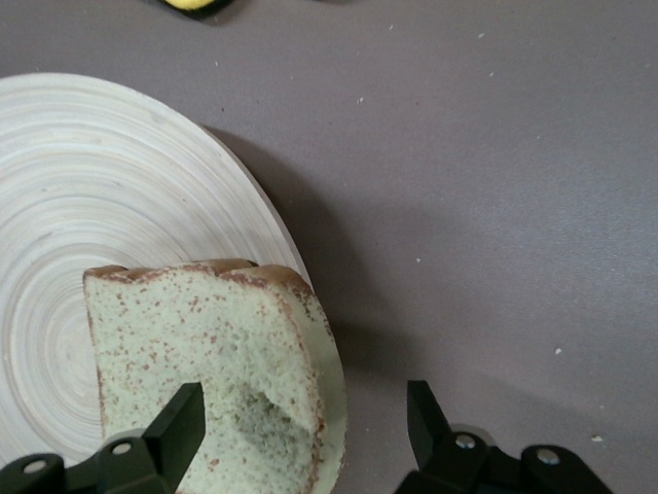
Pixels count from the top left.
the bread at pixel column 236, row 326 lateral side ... left
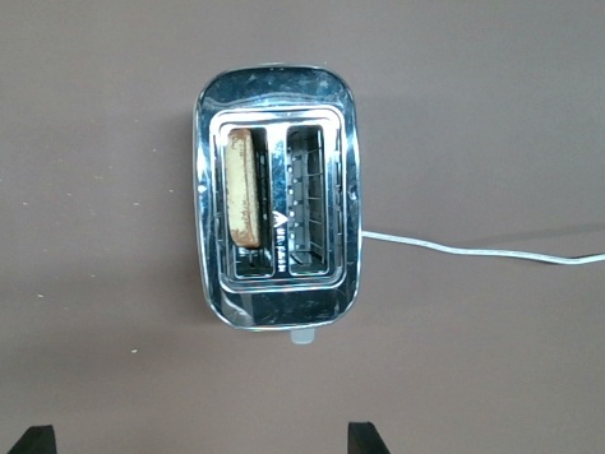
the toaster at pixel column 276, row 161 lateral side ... right
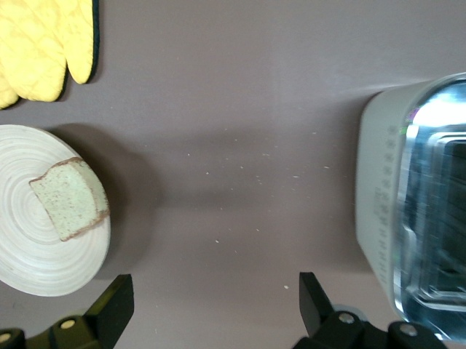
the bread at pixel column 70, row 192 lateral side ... left
